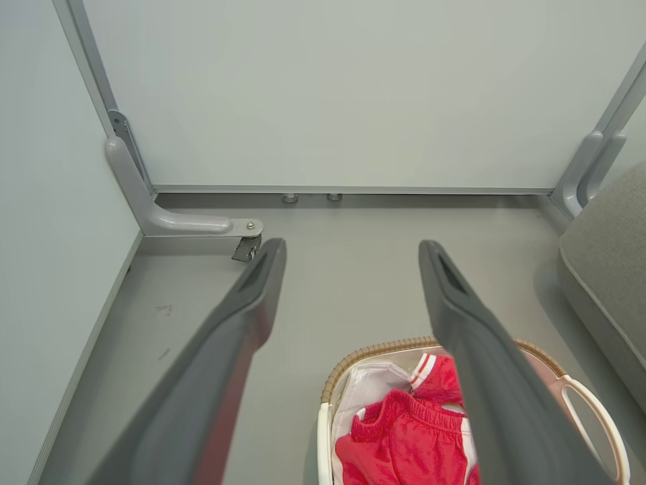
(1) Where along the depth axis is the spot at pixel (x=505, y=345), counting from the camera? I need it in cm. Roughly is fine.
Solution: 7
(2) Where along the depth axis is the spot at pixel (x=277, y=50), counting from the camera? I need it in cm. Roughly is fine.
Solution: 53
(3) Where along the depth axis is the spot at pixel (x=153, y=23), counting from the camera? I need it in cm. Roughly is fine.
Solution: 49
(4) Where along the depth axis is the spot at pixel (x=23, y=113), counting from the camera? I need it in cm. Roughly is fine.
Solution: 33
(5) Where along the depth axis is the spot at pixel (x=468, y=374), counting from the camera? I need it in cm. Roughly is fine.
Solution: 7
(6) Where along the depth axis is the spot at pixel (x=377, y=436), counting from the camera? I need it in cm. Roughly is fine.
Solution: 37
